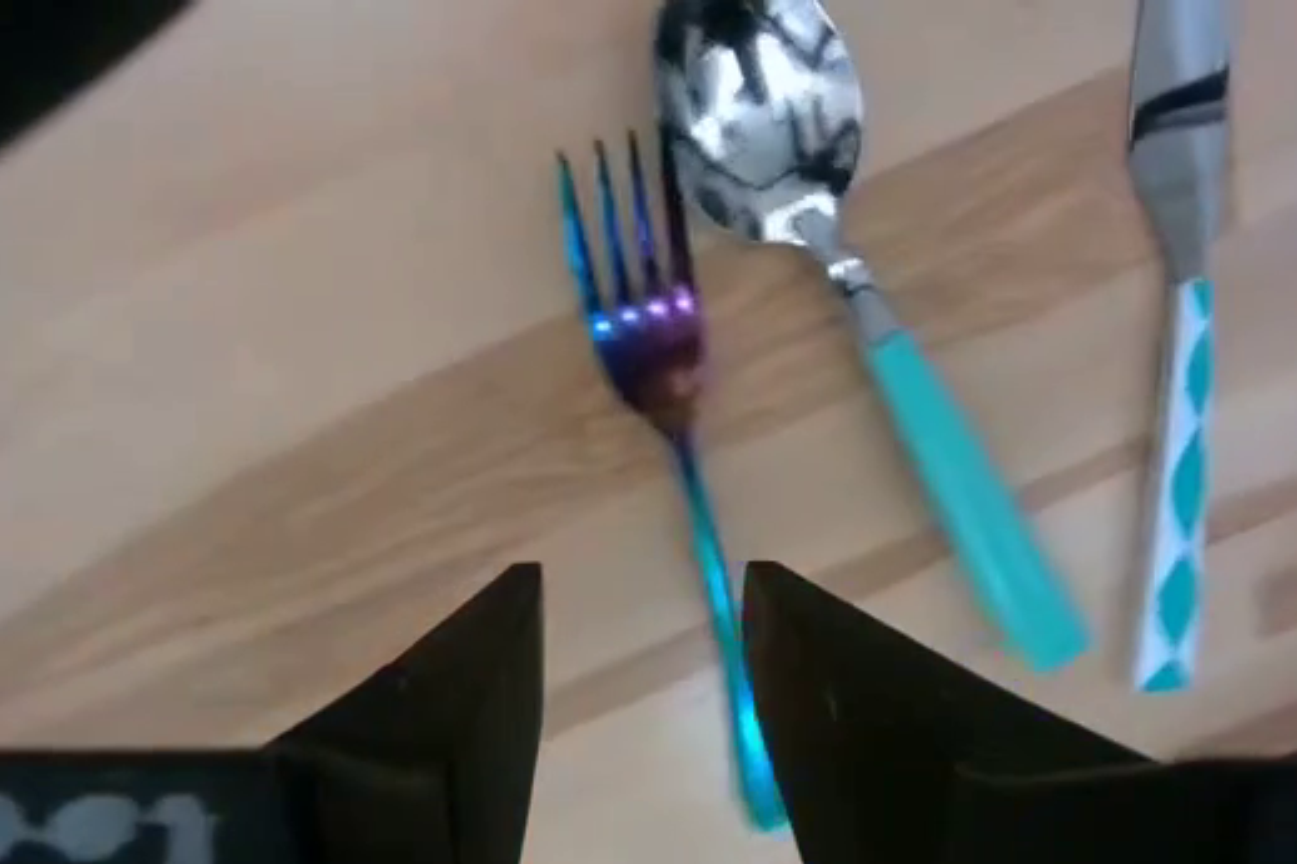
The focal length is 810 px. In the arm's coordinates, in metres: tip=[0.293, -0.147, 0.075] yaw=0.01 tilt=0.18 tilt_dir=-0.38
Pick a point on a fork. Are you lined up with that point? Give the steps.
Fork: pixel (642, 321)
Where the gripper would land: (556, 379)
Gap right in the picture ≈ 0.018 m
Gap up in the picture ≈ 0.015 m
Picture right, in the arm's axes = (cos(yaw), sin(yaw)) = (cos(0.01), sin(0.01)) = (1.000, 0.010)
Picture up, in the arm's axes = (-sin(yaw), cos(yaw)) = (-0.010, 1.000)
Move = gap right × picture right + gap up × picture up = 0.018 × (1.000, 0.010) + 0.015 × (-0.010, 1.000) = (0.018, 0.015) m
New position = tip + move = (0.293, -0.147) + (0.018, 0.015) = (0.311, -0.132) m
Length of the move = √(0.018² + 0.015²) = 0.023 m
Lined up (within 0.02 m)? 0.023 ≥ 0.02, so no
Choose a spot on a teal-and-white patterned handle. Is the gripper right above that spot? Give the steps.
Teal-and-white patterned handle: pixel (1178, 534)
Where the gripper would land: (556, 379)
Gap right in the picture ≈ 0.170 m
Gap up in the picture ≈ -0.049 m
Picture right, in the arm's axes = (cos(yaw), sin(yaw)) = (cos(0.01), sin(0.01)) = (1.000, 0.010)
Picture up, in the arm's axes = (-sin(yaw), cos(yaw)) = (-0.010, 1.000)
Move = gap right × picture right + gap up × picture up = 0.170 × (1.000, 0.010) + (-0.049) × (-0.010, 1.000) = (0.170, -0.047) m
New position = tip + move = (0.293, -0.147) + (0.170, -0.047) = (0.463, -0.194) m
Length of the move = √(0.170² + (-0.047)²) = 0.176 m
Lined up (within 0.02 m)? 0.176 ≥ 0.02, so no
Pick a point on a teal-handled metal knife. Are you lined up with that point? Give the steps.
Teal-handled metal knife: pixel (1178, 199)
Where the gripper would land: (556, 379)
Gap right in the picture ≈ 0.144 m
Gap up in the picture ≈ 0.041 m
Picture right, in the arm's axes = (cos(yaw), sin(yaw)) = (cos(0.01), sin(0.01)) = (1.000, 0.010)
Picture up, in the arm's axes = (-sin(yaw), cos(yaw)) = (-0.010, 1.000)
Move = gap right × picture right + gap up × picture up = 0.144 × (1.000, 0.010) + 0.041 × (-0.010, 1.000) = (0.144, 0.042) m
New position = tip + move = (0.293, -0.147) + (0.144, 0.042) = (0.437, -0.105) m
Length of the move = √(0.144² + 0.042²) = 0.150 m
Lined up (within 0.02 m)? 0.150 ≥ 0.02, so no
